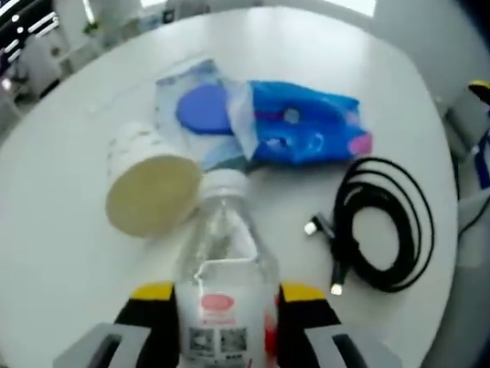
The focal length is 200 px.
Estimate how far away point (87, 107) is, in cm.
29.0
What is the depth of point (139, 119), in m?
0.234
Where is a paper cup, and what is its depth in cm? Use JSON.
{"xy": [154, 182], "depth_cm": 11.5}
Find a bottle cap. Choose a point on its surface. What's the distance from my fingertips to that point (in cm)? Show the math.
Where the fingertips would meet: at (219, 276), depth ≈ 12.4 cm
Bottle cap: at (221, 182), depth ≈ 12.2 cm
Ahead = object depth - fingertip depth = 12.2 - 12.4 = -0.2 cm
Right of the fingertips ≈ 0.1 cm
Down from the fingertips ≈ -6.2 cm
Distance = sqrt(ahead^2 + right^2 + down^2) = sqrt((-0.2)^2 + 0.1^2 + (-6.2)^2) = 6.2 cm
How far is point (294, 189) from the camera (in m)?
0.162
